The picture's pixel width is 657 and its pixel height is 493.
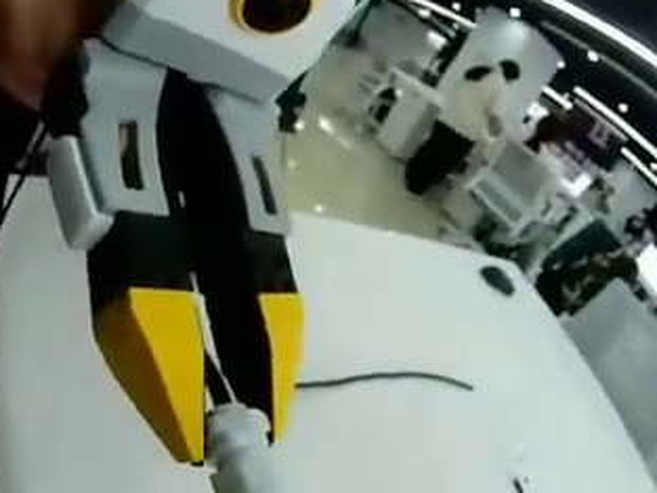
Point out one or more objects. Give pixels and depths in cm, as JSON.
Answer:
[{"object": "gland", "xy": [238, 454], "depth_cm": 11.0}]

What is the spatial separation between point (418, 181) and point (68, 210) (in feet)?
12.675

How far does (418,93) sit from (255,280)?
4.210 m

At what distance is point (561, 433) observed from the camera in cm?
66.6

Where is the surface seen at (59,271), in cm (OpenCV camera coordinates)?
(-26.2, 1.9, 38.0)

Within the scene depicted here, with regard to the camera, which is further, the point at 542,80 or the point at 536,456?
the point at 542,80

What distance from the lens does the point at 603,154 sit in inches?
122.89

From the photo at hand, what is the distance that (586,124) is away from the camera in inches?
125.31

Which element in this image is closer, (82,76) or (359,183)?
(82,76)

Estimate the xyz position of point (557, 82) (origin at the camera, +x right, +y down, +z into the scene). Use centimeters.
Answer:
(321.7, -230.2, 526.1)

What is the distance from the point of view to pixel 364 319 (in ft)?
1.936

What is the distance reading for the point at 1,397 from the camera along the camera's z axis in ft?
0.831

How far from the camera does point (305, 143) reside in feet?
11.256

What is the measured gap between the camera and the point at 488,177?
2977 mm

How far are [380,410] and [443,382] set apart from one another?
14.7 centimetres

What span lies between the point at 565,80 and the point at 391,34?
8.082ft

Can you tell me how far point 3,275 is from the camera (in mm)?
335
